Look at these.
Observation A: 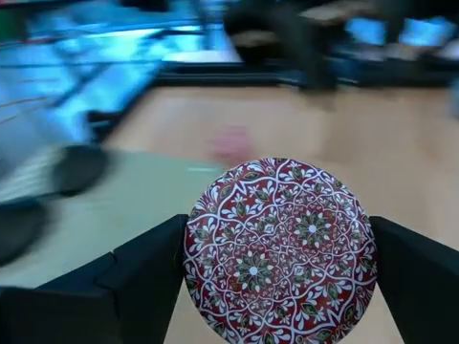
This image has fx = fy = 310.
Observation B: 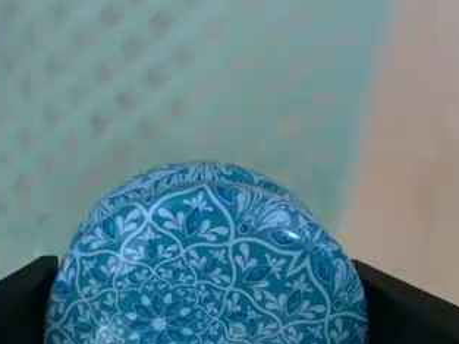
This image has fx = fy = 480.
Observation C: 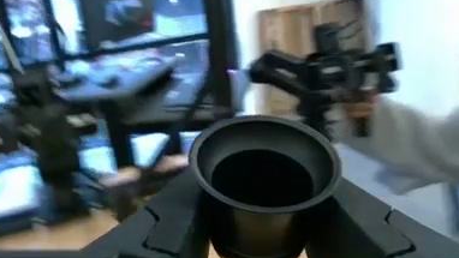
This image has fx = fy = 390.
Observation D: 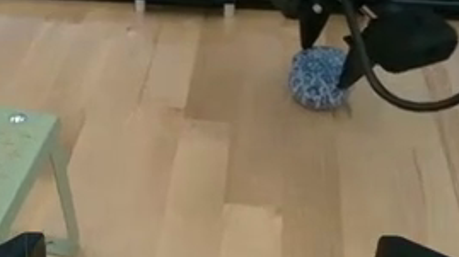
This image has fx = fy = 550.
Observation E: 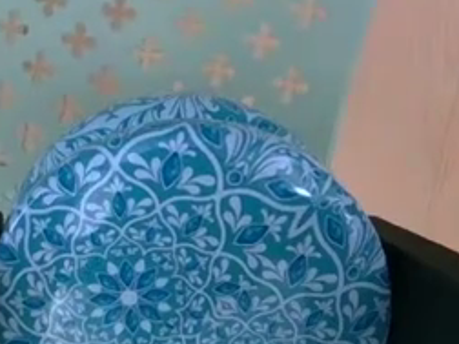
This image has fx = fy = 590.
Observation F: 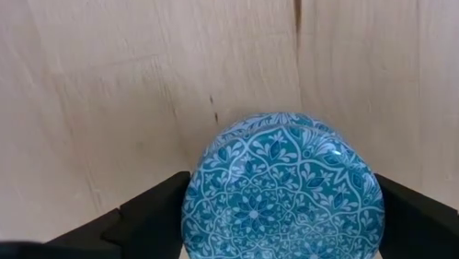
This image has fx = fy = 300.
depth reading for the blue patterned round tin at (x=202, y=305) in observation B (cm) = 8.9
